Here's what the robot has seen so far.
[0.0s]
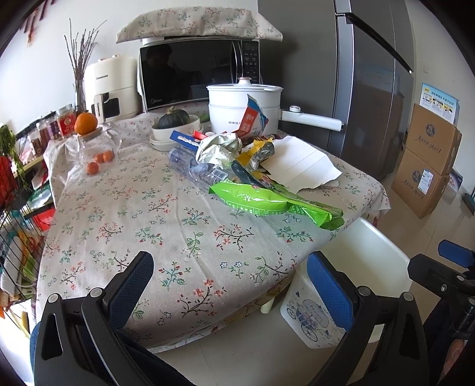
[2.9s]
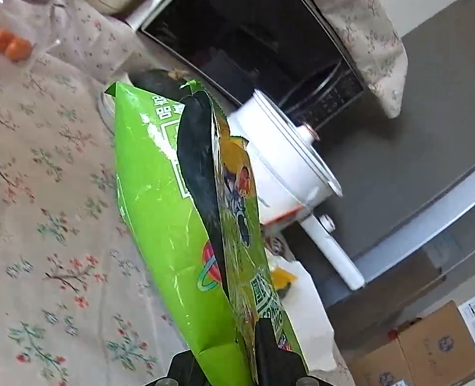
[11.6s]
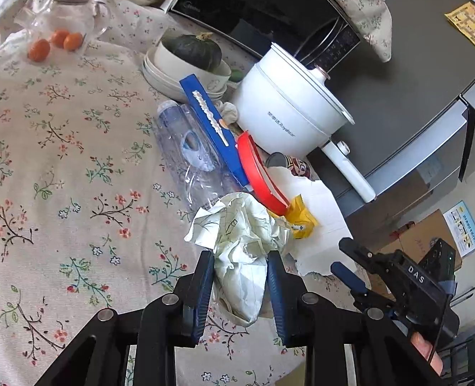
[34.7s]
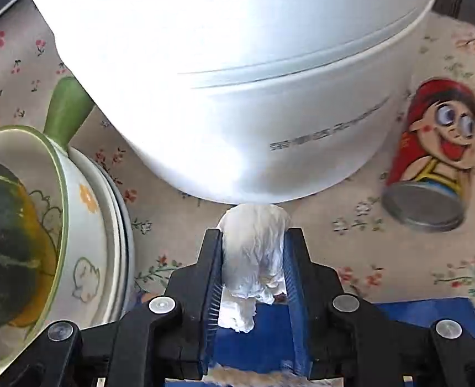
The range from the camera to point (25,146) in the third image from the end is 26.1 cm.
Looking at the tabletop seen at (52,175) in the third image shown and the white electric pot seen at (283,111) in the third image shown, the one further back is the white electric pot.
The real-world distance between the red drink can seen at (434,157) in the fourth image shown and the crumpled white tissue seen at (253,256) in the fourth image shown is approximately 13.8 cm.
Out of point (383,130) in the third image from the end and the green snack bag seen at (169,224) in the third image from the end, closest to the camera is the green snack bag seen at (169,224) in the third image from the end.
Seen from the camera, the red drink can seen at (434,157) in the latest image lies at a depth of 17.8 cm.
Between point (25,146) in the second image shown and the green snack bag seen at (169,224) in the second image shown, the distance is 28.2 cm.
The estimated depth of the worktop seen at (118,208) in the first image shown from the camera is 31.5 cm.
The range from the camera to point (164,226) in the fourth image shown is 22.1 cm.
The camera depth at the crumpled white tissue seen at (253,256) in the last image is 10.8 cm.
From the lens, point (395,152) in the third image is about 50.3 cm away.
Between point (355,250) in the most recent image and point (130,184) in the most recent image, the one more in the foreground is point (355,250) in the most recent image.
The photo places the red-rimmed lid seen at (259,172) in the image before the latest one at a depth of 22.6 cm.
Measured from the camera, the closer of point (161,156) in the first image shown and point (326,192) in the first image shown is point (326,192) in the first image shown.
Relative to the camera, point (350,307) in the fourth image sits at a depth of 7.0 cm.
